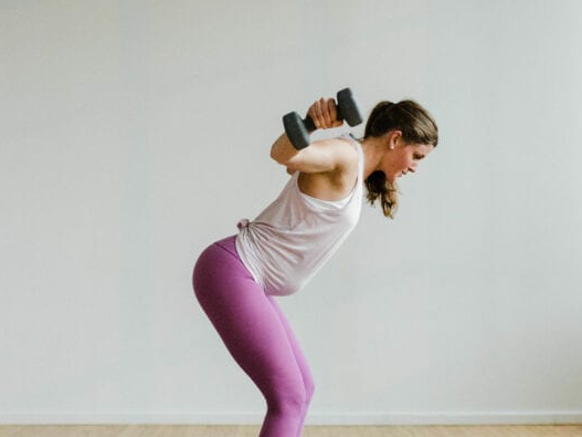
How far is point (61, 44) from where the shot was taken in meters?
5.22

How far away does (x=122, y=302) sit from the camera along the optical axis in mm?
5108

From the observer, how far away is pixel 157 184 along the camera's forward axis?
5164mm

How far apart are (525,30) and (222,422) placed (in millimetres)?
2705

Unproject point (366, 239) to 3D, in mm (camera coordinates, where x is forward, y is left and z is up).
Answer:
(5154, -412, -115)

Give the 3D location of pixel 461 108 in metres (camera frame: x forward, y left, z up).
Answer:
(5.20, -0.94, 0.60)

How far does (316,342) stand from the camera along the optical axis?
5.10 meters

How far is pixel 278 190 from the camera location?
16.8 feet

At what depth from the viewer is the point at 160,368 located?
5070 mm

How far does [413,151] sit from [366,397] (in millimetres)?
2702

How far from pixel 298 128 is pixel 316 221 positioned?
0.33 m

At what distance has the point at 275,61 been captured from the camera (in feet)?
17.1

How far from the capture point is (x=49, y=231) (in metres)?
5.14

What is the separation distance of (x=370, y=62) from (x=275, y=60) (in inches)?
20.6

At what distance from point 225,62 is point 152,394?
72.7 inches

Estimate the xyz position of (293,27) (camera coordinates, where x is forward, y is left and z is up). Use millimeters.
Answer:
(5228, -13, 1052)

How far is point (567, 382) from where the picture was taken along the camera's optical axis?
507 centimetres

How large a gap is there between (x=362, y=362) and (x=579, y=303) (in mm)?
1228
